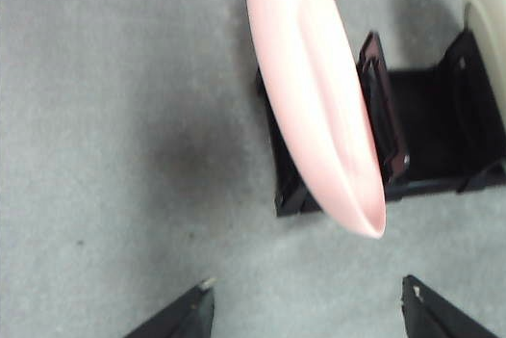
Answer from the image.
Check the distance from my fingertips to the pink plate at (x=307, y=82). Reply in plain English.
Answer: Distance from the claw tips to the pink plate at (x=307, y=82) is estimated at 8.9 cm.
